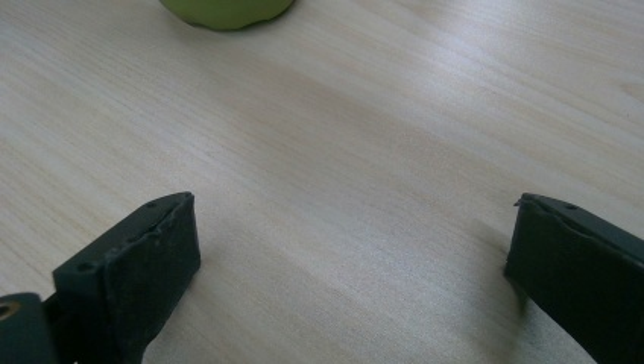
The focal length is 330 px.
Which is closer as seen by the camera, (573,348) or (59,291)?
(59,291)

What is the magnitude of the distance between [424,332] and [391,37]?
118 mm

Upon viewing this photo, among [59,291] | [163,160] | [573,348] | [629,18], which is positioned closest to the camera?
[59,291]

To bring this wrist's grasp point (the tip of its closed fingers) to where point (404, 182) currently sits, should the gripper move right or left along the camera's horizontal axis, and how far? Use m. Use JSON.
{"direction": "right", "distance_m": 0.020}

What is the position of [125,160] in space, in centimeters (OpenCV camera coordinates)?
(-6.9, -0.8, 11.6)

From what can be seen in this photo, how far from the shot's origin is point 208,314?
0.093 metres

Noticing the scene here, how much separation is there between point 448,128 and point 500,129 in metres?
0.019

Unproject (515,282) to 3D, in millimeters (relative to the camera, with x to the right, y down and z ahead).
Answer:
(58, 30, 98)

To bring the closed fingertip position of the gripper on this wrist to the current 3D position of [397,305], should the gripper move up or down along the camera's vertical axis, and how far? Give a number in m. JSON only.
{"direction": "down", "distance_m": 0.027}

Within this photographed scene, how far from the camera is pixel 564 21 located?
149mm

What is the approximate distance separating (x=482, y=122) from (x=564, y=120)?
0.032 metres

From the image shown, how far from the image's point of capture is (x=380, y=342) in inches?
3.57

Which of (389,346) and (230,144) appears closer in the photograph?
(389,346)

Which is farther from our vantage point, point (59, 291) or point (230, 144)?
point (230, 144)

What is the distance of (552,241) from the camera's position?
2.86 inches

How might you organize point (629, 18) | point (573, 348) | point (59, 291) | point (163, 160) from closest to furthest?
1. point (59, 291)
2. point (573, 348)
3. point (163, 160)
4. point (629, 18)

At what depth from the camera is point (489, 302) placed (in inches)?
3.76

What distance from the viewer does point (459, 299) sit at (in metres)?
0.096

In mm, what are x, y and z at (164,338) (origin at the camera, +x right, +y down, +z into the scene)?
(-43, 43, 90)

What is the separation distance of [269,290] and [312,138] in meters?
0.054

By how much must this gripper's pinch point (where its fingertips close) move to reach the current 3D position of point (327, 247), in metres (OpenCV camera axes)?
(-0.007, 0.012, -0.010)

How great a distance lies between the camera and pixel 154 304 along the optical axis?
67 millimetres

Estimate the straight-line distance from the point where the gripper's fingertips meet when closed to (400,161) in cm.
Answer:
2.5

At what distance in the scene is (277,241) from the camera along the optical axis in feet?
0.338

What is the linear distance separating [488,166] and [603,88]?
0.066 metres

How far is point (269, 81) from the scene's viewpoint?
132mm

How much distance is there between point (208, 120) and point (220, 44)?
0.040 meters
